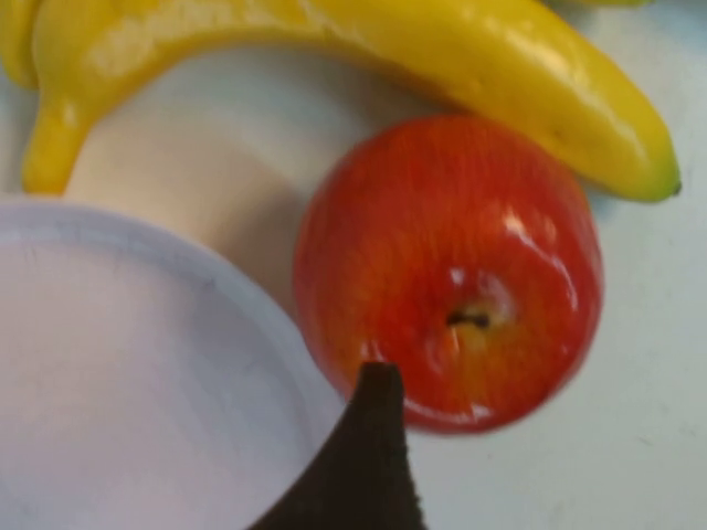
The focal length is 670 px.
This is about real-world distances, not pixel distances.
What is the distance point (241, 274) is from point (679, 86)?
0.483ft

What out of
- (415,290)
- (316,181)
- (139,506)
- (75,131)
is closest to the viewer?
(415,290)

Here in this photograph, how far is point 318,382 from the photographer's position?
220mm

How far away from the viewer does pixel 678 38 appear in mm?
204

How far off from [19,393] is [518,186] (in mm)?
177

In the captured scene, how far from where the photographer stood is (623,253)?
0.221 metres

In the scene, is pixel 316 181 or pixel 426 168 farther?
pixel 316 181

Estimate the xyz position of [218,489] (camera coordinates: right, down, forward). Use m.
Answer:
(-0.046, 0.074, 0.237)

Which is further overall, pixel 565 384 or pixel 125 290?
pixel 125 290

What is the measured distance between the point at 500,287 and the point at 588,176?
6.3cm

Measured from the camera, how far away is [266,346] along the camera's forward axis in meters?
0.223

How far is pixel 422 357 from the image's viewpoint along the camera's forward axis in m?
0.154

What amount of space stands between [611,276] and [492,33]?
0.096m

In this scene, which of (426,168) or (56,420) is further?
(56,420)

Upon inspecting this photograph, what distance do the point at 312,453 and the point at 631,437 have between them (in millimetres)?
112

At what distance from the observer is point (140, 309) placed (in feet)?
0.720

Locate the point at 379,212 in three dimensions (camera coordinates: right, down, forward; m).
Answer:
(0.007, -0.015, 0.152)

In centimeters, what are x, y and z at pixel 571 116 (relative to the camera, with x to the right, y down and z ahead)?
(5.9, -4.3, 17.9)

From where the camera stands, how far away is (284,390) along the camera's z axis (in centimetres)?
22.8

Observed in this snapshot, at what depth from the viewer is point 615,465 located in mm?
240

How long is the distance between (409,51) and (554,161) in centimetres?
4.6

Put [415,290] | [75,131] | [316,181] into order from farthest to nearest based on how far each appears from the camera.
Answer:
[316,181] → [75,131] → [415,290]

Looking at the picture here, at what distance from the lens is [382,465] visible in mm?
77
